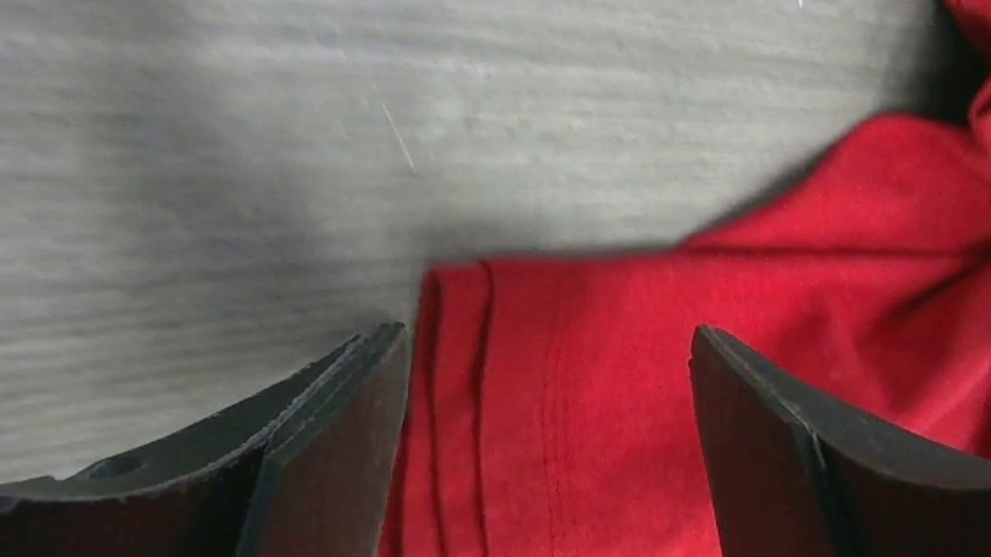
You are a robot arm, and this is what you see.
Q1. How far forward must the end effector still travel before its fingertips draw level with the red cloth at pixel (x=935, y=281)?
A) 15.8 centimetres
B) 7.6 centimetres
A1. B

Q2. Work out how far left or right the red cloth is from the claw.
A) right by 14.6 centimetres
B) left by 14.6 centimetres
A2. A

